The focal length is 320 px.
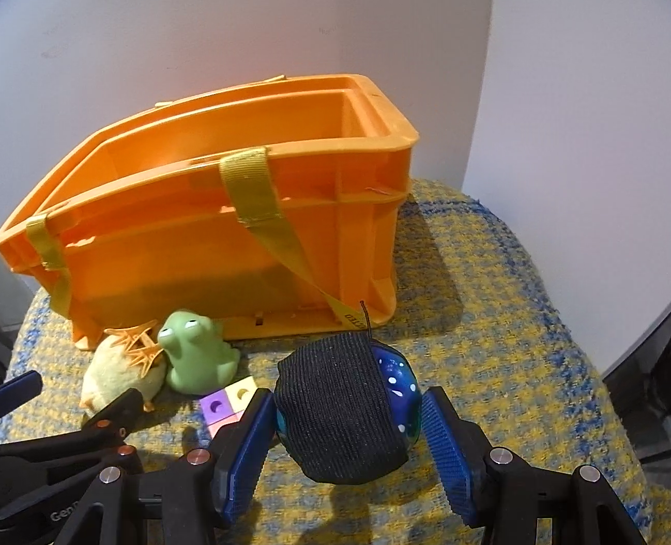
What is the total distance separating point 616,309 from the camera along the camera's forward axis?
0.17m

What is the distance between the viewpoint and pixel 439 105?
1.160 feet

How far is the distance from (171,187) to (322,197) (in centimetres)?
7.0

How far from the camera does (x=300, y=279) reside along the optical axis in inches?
7.78

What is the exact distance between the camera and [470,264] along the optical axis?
268mm

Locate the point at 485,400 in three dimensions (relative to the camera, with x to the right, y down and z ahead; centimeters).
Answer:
(9.8, 8.1, 18.0)

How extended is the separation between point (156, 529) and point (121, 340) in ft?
0.39

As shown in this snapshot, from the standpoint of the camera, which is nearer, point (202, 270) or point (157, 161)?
point (202, 270)

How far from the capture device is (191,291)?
19.5 cm

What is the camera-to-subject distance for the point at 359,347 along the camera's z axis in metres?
0.11

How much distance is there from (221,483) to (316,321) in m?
0.16

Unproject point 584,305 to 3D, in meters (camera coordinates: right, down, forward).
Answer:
(0.211, 0.021, 0.209)

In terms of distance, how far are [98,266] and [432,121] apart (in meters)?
0.39

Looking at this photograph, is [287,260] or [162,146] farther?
[162,146]

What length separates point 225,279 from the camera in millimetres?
191

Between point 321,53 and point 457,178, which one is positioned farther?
point 457,178

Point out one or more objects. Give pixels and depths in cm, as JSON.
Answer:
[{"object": "yellow-and-blue woven counter", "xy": [499, 289], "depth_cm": 24.4}, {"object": "orange plastic crate", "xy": [220, 227], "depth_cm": 15.6}]

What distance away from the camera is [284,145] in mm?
126
